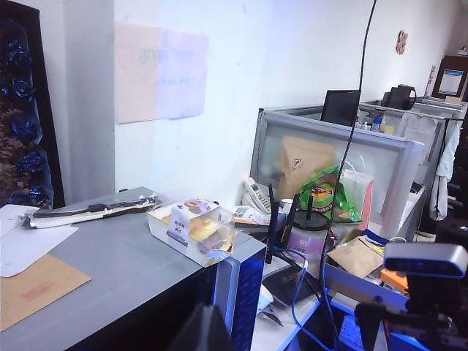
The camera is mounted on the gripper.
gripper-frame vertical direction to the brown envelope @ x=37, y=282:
down
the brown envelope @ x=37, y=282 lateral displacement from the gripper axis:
left 0.230 m
